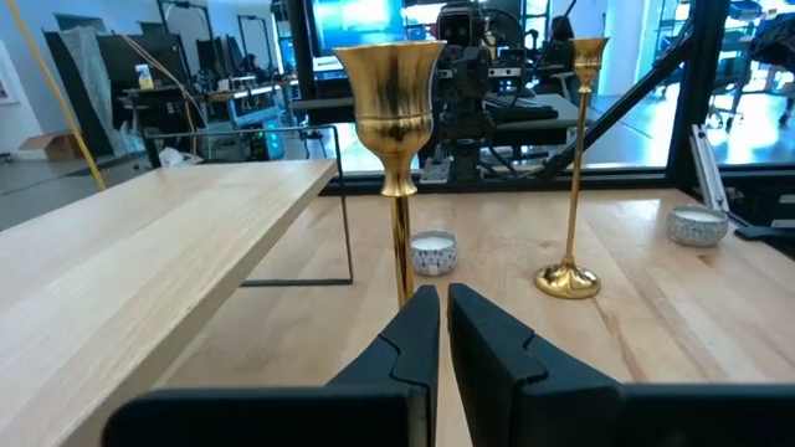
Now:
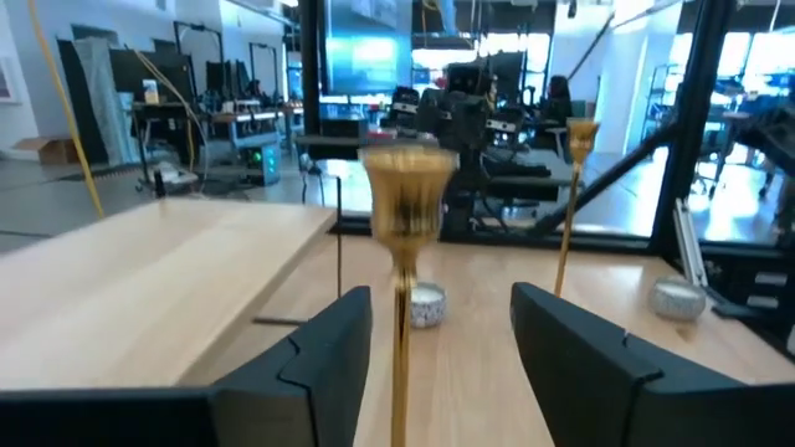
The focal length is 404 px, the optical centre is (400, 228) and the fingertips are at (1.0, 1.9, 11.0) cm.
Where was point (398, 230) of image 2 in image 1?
[384, 128]
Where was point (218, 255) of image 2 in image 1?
[216, 211]
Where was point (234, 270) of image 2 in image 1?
[233, 222]
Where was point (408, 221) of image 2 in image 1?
[395, 111]
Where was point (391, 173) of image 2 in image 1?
[369, 49]
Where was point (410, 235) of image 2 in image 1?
[400, 133]
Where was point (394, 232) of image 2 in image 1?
[380, 132]
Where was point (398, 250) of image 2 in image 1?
[388, 154]
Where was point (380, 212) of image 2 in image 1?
[362, 102]
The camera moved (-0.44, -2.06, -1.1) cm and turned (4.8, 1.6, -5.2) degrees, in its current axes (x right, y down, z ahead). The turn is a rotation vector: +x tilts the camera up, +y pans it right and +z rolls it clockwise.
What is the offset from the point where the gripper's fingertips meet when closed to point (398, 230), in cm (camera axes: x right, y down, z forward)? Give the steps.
Same point in image 1: (384, 128)
Lens distortion: small
With the camera's turn undone = (384, 128) rotated by (-4.8, -1.6, 5.2) degrees = (381, 162)
Shift in y = 162 - 230 = -68 px
Pixels from centre = 162 - 228 = -66 px
Depth = (focal length * move down - pixels from centre * move ahead) / shift = (404 * (-2.06) - (-66) * (-1.1)) / (-68) = (-832.24 - 72.6) / (-68) = -904.84 / (-68) = 13.3 cm
Right of the camera = (x - centre x) * depth / focal length = (398 - 400) * 13.3 / 404 = -0.1 cm
Down from the camera = (y - centre y) * depth / focal length = (230 - 228) * 13.3 / 404 = 0.1 cm
Offset = (right, down, depth) - fingertips = (-0.1, 0.1, 13.3) - (1.0, 1.9, 11.0) = (-1.1, -1.8, 2.3) cm
Would the fingertips close on that exact spot? no
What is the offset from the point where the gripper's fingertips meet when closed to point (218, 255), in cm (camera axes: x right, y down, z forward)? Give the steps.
Same point in image 1: (216, 211)
Lens distortion: small
With the camera's turn undone = (216, 211) rotated by (-4.8, -1.6, 5.2) degrees = (203, 227)
Shift in y = 227 - 255 = -28 px
Pixels from centre = 227 - 228 = -1 px
Depth = (focal length * move down - pixels from centre * move ahead) / shift = (404 * (-2.06) - (-1) * (-1.1)) / (-28) = (-832.24 - 1.1) / (-28) = -833.34 / (-28) = 29.8 cm
Right of the camera ≈ -13.6 cm
Down from the camera ≈ 2.0 cm
Offset = (right, down, depth) - fingertips = (-13.6, 2.0, 29.8) - (1.0, 1.9, 11.0) = (-14.6, 0.1, 18.8) cm
Would the fingertips close on that exact spot? no
